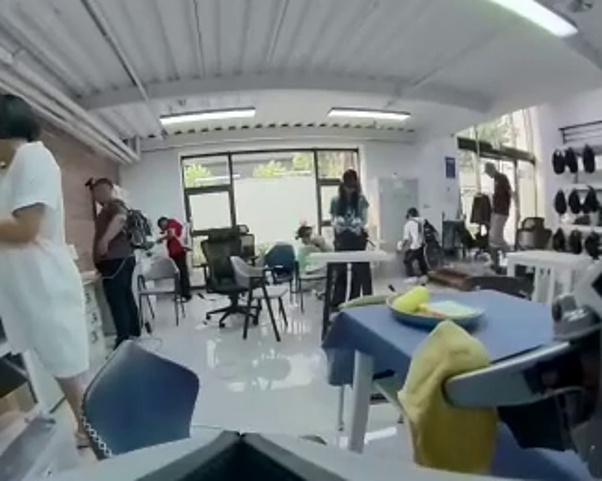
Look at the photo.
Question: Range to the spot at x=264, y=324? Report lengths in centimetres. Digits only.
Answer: 300.5

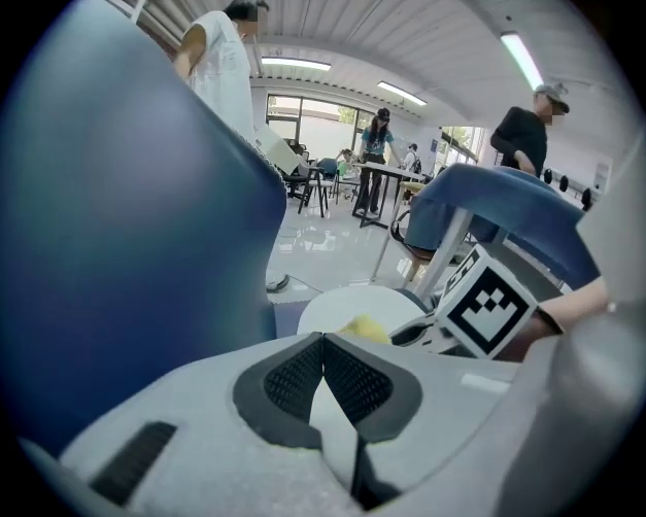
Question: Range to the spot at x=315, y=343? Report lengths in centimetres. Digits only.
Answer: 9.3

